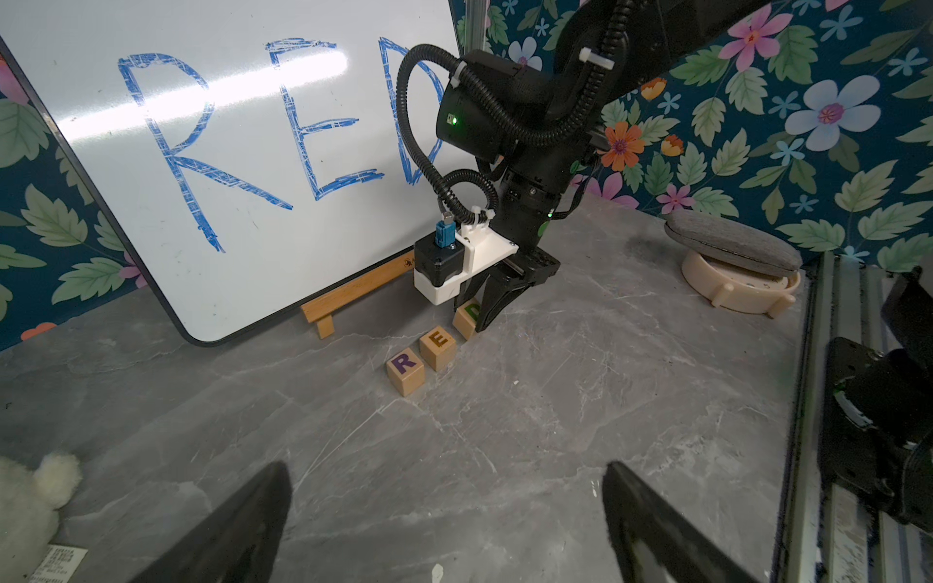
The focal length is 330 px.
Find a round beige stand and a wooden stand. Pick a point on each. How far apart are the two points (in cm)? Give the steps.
Round beige stand: at (750, 292), depth ≈ 43.4 cm
Wooden stand: at (322, 306), depth ≈ 36.7 cm
Offset across the image ≈ 54.4 cm
Depth offset = 43.4 - 36.7 = 6.7 cm
Straight-line distance = sqrt(offset across the image^2 + depth offset^2) = sqrt(54.4^2 + 6.7^2) = 54.8 cm
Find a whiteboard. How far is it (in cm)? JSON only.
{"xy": [218, 108], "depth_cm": 29.8}
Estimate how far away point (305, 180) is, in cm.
35.4
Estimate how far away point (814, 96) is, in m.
0.47
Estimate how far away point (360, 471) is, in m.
0.29
